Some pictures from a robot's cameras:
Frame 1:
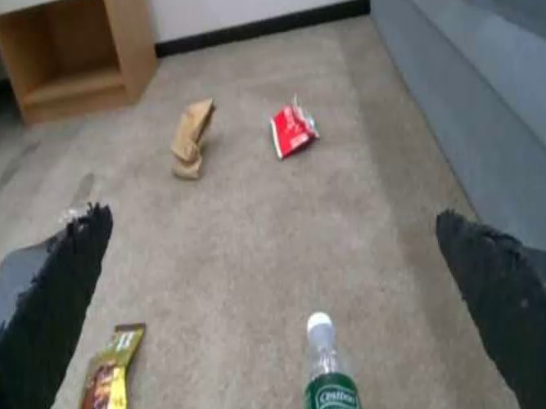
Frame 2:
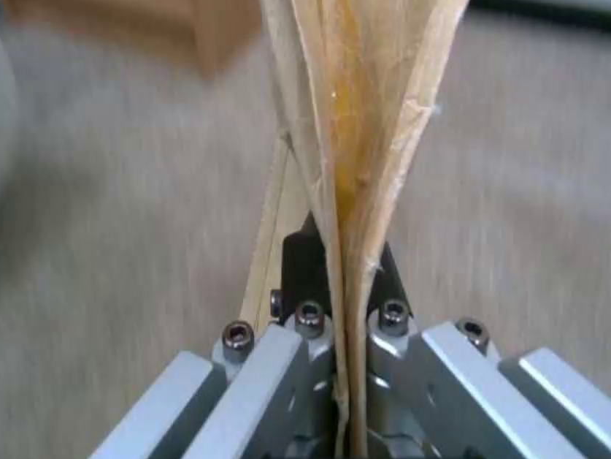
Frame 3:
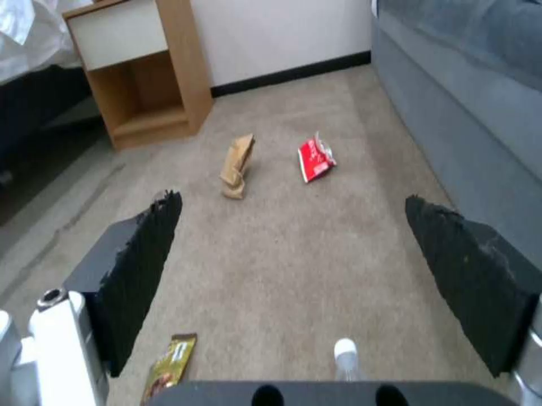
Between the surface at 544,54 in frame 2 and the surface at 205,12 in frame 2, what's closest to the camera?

the surface at 205,12 in frame 2

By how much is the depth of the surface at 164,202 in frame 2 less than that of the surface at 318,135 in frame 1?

22.5in

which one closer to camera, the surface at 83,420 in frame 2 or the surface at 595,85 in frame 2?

the surface at 83,420 in frame 2

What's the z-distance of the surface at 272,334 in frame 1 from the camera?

21.8in

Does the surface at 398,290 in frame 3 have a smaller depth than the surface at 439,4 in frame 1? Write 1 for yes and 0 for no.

1

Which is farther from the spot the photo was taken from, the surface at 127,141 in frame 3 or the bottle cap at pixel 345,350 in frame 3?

the surface at 127,141 in frame 3

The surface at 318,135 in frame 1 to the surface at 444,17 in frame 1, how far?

13.5in

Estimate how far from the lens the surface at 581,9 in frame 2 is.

25.6in

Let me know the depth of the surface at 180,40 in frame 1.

63.6in

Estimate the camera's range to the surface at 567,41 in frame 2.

27.7in

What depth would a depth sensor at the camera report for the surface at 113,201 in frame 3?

37.5in

